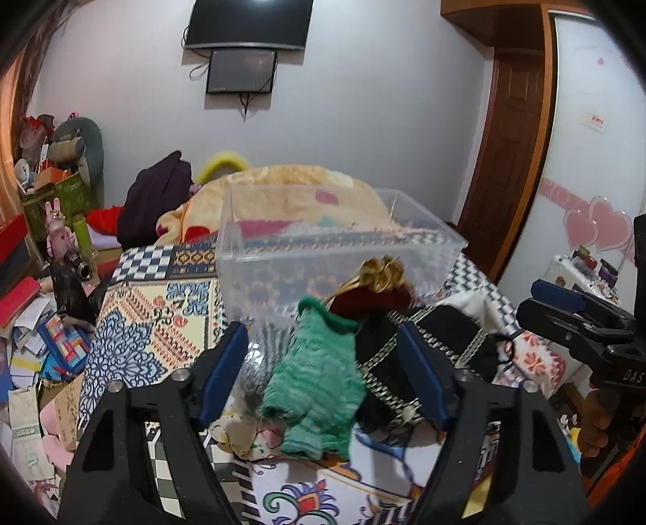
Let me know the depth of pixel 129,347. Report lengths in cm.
16.5 cm.

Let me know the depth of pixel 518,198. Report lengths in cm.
150.4 cm.

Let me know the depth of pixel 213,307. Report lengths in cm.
22.8 cm.

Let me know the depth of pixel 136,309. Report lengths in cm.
20.1 cm.

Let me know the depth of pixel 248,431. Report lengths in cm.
12.2 cm.

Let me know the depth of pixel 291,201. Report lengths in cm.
32.8 cm.

